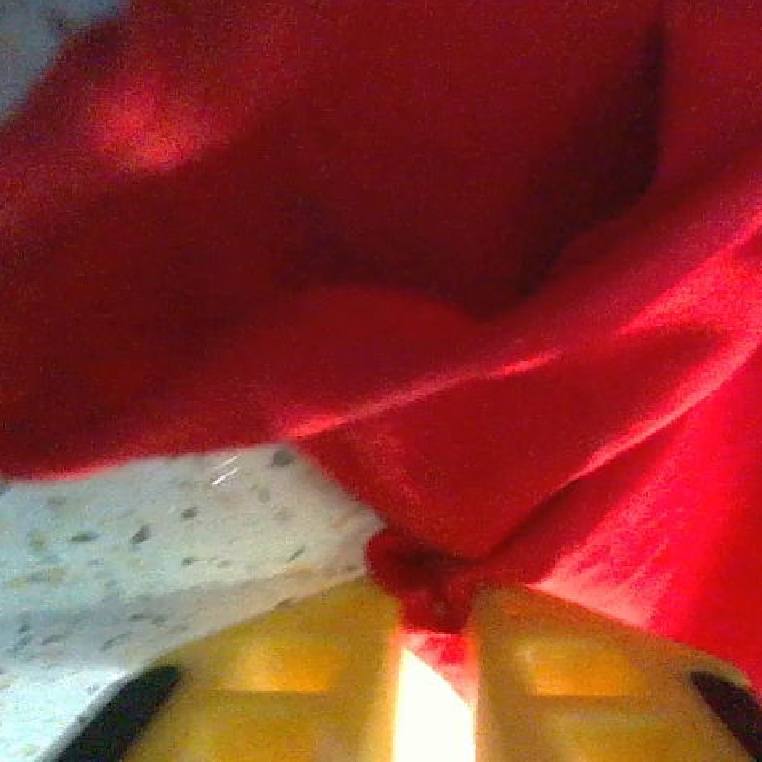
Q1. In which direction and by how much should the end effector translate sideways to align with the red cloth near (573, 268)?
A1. 1.6 cm to the right

